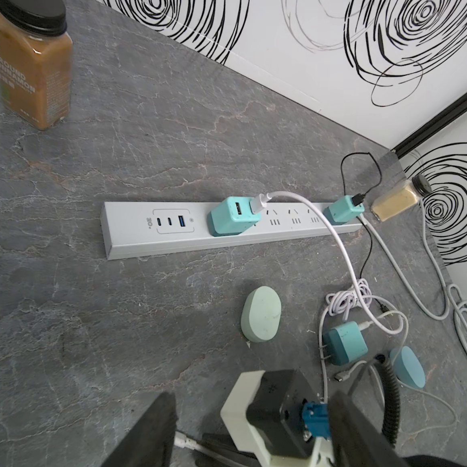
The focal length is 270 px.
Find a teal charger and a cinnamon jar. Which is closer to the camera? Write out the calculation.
Teal charger: at (233, 217), depth ≈ 26.5 cm
Cinnamon jar: at (31, 39), depth ≈ 20.7 cm
Compare the depths: 20.7 < 26.5
Closer: cinnamon jar
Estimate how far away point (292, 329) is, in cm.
34.7
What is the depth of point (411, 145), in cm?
82.1
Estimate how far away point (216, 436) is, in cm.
24.4
